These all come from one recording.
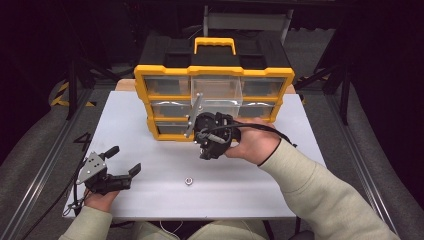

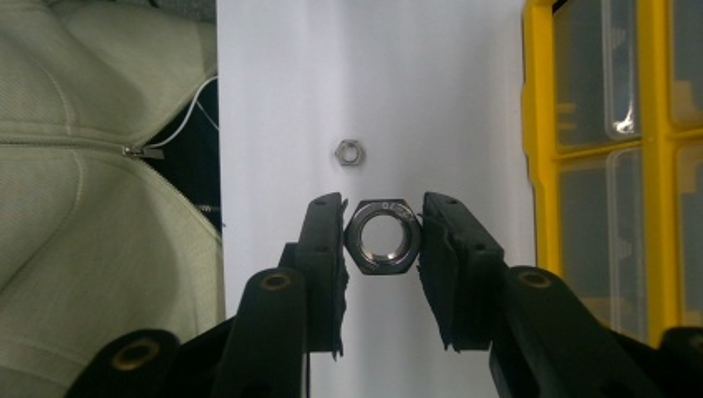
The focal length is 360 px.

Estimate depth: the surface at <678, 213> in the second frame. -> Somewhere near 18.5 centimetres.
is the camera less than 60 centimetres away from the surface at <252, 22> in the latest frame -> Yes
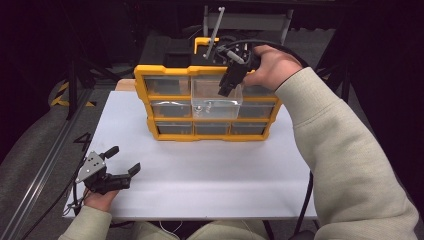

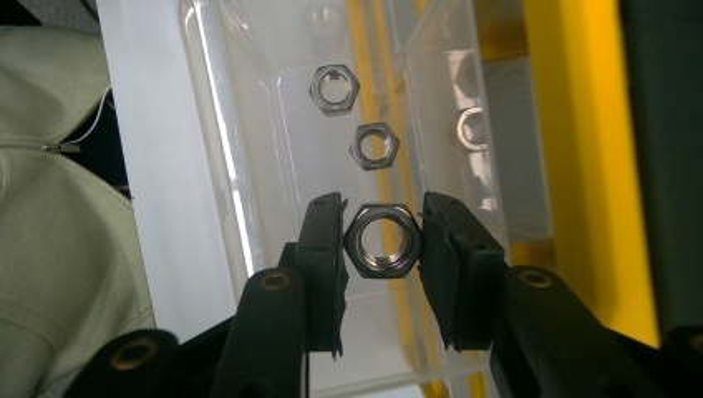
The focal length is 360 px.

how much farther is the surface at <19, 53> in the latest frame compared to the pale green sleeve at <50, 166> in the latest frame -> It's 7.0 centimetres farther away.
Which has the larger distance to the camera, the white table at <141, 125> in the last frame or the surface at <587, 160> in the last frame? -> That's the white table at <141, 125> in the last frame.
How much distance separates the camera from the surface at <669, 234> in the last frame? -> 8.6 centimetres or so.
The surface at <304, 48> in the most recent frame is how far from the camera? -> 38.2 centimetres or so.
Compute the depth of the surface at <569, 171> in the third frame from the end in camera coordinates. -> Depth: 26.6 centimetres.
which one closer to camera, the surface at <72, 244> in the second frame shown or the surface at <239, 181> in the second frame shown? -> Looks like the surface at <72, 244> in the second frame shown.
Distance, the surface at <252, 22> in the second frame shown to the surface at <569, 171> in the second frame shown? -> 27.3 centimetres
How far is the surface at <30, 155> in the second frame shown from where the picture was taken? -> The depth is 21.6 centimetres.
